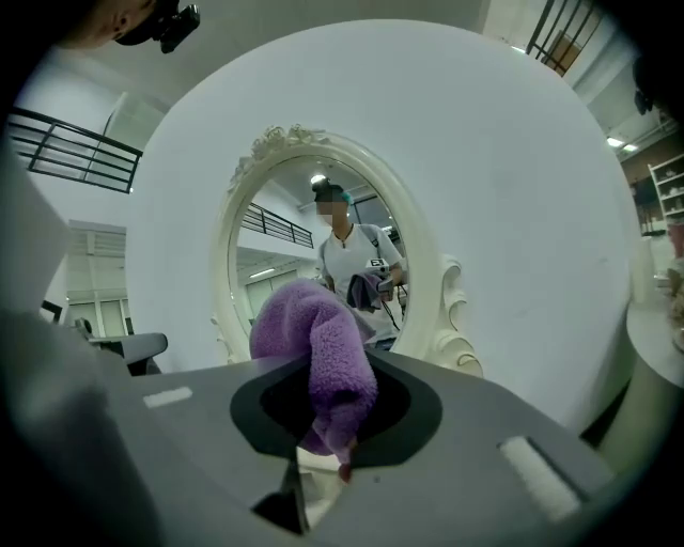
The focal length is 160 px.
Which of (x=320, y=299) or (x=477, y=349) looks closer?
(x=320, y=299)

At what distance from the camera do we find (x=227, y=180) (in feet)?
1.257

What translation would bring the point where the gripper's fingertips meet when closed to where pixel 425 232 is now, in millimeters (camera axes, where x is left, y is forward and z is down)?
(-154, 152, -116)

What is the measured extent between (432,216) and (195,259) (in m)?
0.659

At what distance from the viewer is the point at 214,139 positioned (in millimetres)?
422

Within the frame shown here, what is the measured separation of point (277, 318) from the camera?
110mm

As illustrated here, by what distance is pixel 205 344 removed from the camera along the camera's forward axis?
0.413m

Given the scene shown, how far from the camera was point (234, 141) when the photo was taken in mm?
389

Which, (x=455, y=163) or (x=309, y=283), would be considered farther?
(x=455, y=163)

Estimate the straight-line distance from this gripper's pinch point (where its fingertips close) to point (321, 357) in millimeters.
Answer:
30

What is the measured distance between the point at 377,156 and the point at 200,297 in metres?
0.622

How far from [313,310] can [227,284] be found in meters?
0.427

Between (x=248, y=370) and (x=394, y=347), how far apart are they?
11.77 inches

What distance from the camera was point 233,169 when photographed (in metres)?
0.379

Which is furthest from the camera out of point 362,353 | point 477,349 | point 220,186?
point 220,186

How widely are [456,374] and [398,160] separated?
1.144ft

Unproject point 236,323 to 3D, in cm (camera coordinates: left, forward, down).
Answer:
(28.4, 38.3, 14.8)

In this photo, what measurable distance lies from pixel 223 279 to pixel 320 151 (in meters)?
0.417

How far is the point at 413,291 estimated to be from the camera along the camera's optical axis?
28.3cm

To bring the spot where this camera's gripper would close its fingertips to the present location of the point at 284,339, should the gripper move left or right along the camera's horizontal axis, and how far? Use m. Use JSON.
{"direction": "left", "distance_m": 0.033}

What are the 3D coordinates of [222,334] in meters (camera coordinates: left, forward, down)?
(0.339, 0.382, 0.190)

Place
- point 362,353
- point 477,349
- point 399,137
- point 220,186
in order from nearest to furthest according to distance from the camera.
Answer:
point 362,353, point 477,349, point 399,137, point 220,186

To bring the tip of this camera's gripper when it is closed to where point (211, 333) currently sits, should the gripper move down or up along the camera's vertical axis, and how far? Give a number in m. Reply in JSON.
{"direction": "down", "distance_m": 0.153}

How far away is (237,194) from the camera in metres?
0.375

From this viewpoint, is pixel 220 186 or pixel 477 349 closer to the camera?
pixel 477 349

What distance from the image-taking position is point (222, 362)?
1.315 ft

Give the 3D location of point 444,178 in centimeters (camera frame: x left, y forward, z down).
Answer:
(-19.8, 25.8, -17.3)
